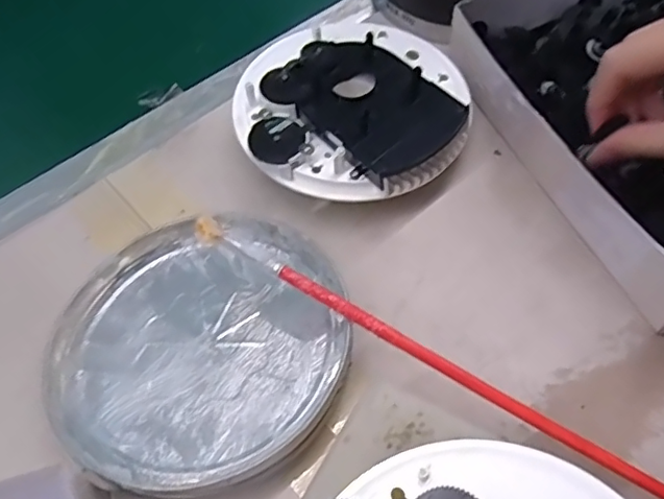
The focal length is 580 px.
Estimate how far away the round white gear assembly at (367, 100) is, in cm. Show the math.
Endpoints: (232, 111), (471, 111)
Physical size ≈ 12.8 cm
Size in pixels = 471 − 232 = 239 px
Depth = focal length × physical size / size in pixels = 580 × 12.8 / 239 = 31.1 cm
